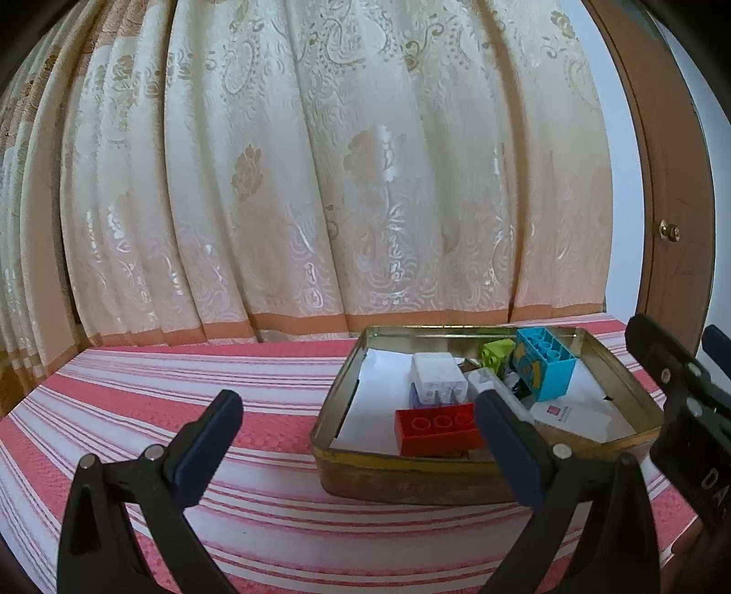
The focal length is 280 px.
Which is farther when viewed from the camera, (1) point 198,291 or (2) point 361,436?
(1) point 198,291

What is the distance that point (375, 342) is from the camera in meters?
0.341

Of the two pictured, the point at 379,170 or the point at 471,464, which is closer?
the point at 471,464

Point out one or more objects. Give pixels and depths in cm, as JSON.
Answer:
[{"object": "blue brick", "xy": [546, 365], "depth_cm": 18.1}, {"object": "green brick", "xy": [495, 352], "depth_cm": 27.6}, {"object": "striped cloth", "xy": [160, 402], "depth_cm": 27.6}, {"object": "cream patterned curtain", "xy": [319, 182], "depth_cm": 36.5}, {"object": "white charger block", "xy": [438, 376], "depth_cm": 20.5}, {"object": "shallow gold tin tray", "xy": [402, 475], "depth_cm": 14.8}]

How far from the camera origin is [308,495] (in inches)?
6.81

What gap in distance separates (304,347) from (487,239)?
0.320 metres

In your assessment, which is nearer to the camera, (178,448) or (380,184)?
(178,448)

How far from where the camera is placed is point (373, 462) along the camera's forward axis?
0.150 metres

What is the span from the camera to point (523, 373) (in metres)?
0.219

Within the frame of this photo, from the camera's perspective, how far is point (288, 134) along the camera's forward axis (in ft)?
1.013

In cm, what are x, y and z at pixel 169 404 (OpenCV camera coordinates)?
(-23.3, 11.3, 27.4)

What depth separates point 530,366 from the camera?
20.6 cm

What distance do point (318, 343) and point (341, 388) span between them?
0.179 metres

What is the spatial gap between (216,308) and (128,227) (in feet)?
0.793

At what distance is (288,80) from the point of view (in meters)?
0.275

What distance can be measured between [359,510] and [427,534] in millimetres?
50

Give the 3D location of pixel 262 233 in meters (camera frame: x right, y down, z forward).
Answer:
(-0.140, -0.117, 0.383)

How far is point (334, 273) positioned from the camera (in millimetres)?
398
